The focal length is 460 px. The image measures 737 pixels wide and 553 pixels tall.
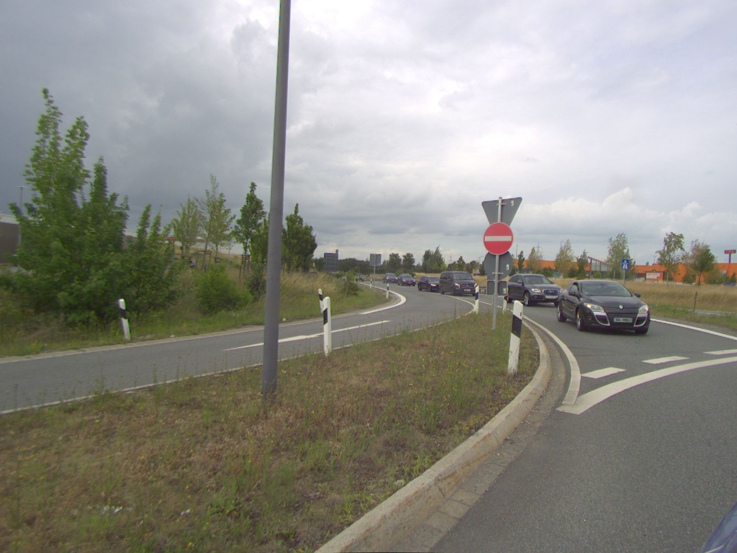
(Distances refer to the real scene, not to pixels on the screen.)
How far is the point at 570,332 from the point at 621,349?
2.77m

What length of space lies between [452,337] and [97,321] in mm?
10836

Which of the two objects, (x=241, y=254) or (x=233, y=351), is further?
(x=241, y=254)

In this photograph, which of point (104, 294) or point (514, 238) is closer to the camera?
point (514, 238)

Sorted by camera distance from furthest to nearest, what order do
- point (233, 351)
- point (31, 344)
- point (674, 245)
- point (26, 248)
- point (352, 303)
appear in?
point (674, 245), point (352, 303), point (26, 248), point (31, 344), point (233, 351)

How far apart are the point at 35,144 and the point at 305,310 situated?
32.9 ft

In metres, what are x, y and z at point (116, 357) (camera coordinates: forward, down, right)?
(8.94, 1.48, -4.78)

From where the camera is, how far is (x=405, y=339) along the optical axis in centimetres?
887

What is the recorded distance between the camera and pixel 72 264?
14176 millimetres

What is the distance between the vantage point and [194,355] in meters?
8.97

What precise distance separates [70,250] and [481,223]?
12.6 meters

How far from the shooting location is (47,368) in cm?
796

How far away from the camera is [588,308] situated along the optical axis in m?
12.2

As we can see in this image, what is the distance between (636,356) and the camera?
322 inches

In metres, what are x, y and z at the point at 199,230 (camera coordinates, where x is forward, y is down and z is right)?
(26.42, -2.50, -9.55)

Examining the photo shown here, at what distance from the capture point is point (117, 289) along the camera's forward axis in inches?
599

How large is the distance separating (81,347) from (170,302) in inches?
310

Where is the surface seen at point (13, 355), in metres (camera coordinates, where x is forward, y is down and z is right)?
(9.62, 1.53, -7.19)

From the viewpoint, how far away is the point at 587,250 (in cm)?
6953

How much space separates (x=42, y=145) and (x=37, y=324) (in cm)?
602

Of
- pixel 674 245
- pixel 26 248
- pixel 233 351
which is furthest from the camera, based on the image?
pixel 674 245

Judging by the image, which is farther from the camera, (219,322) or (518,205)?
(219,322)

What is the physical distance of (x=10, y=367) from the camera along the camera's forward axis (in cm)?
813
